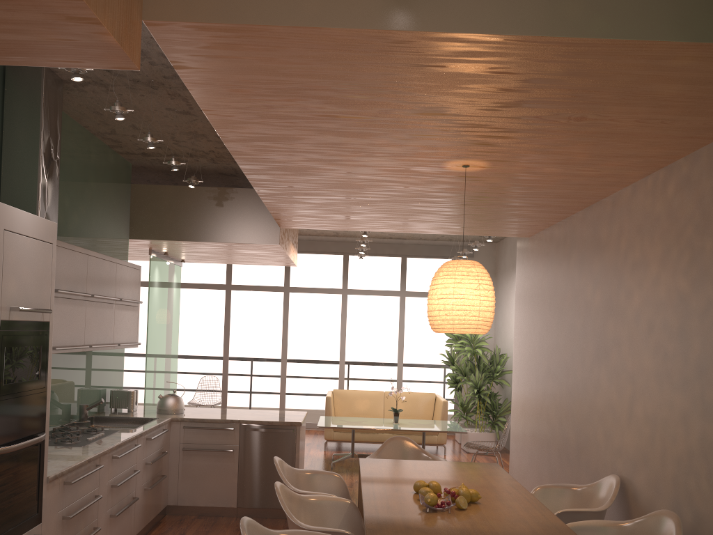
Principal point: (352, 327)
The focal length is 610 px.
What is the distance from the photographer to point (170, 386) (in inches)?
322

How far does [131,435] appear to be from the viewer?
4.68 meters

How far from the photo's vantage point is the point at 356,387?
10776 mm

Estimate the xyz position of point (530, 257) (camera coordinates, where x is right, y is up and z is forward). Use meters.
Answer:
(1.83, 0.72, 6.32)

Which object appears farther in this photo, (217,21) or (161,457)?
(161,457)

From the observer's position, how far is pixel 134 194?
6371 mm

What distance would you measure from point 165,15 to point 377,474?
293 cm

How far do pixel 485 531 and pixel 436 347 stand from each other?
25.9ft

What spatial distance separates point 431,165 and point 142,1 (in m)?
2.08

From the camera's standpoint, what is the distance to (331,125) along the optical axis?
123 inches

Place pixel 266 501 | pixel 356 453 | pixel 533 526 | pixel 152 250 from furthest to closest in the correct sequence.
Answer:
pixel 356 453
pixel 152 250
pixel 266 501
pixel 533 526

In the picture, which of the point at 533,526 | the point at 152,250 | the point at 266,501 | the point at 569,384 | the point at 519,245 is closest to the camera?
the point at 533,526

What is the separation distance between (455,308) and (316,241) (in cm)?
740

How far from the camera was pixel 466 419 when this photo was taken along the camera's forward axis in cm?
995

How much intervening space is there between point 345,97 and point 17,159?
245cm

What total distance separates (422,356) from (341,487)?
6.44 meters

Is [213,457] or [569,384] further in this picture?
[213,457]

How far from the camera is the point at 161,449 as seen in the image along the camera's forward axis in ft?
17.7

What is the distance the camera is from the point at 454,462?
4.52 m

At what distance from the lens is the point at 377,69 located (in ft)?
8.00

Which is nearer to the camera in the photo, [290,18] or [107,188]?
[290,18]

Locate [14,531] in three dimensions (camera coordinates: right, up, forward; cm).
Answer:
(-166, -101, 302)

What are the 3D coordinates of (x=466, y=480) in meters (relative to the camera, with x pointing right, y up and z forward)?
(0.74, -0.99, 3.99)
